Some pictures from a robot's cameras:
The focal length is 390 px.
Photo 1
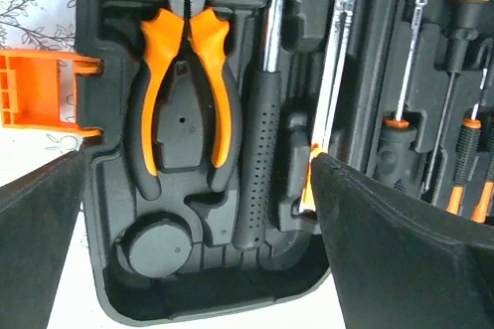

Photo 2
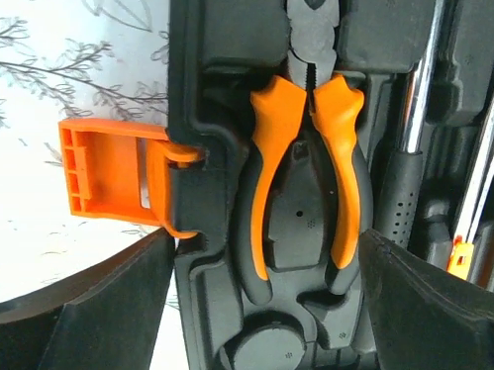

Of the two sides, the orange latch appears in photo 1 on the left.
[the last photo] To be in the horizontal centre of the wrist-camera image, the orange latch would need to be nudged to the right.
